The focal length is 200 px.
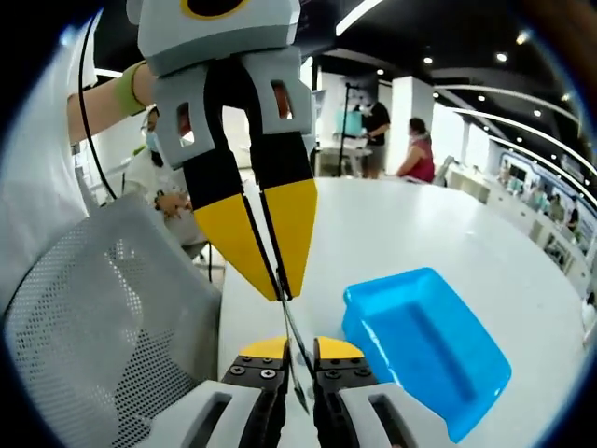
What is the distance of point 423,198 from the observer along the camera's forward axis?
60.2 cm

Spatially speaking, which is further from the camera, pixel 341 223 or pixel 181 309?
pixel 341 223

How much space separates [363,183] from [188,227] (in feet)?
2.511

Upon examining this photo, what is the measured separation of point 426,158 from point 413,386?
1781mm

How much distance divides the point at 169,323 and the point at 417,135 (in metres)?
1.961

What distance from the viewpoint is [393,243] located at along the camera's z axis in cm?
33.6

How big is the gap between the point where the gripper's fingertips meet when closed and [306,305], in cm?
9.2

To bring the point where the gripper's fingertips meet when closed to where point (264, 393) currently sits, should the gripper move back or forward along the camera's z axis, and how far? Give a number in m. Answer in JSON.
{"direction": "back", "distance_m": 0.075}

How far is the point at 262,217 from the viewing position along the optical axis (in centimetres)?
40.8

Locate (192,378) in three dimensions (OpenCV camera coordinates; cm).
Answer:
(-10.3, 13.3, 13.4)

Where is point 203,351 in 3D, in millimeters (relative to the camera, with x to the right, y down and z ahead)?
(-100, 116, 164)

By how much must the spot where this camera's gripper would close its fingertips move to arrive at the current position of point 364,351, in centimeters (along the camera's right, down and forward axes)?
(4.9, 3.1, 1.5)

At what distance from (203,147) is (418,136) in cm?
190.2

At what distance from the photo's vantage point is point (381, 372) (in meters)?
0.113

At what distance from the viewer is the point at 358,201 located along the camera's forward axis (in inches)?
20.22

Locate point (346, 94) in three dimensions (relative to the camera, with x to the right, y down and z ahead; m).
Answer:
(0.439, -1.390, 1.482)

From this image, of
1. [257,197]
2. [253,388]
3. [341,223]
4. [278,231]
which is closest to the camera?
[253,388]

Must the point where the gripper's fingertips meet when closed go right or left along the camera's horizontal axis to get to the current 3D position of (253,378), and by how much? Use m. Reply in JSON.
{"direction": "left", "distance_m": 0.022}

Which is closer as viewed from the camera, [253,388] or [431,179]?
[253,388]

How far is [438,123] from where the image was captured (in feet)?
10.456

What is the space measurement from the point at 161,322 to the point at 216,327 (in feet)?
0.228

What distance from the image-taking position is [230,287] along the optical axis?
23.5 cm

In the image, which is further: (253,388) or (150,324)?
(150,324)

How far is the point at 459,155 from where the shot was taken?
11.847ft

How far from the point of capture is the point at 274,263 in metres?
0.280

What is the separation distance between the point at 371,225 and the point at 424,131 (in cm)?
165.3

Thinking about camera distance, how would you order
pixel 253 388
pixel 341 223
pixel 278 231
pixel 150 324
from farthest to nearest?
pixel 341 223 > pixel 150 324 > pixel 278 231 > pixel 253 388
